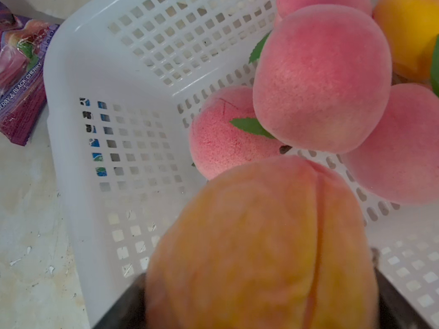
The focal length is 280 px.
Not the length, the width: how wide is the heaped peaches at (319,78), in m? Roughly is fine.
0.07
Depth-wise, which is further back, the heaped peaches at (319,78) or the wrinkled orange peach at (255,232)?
heaped peaches
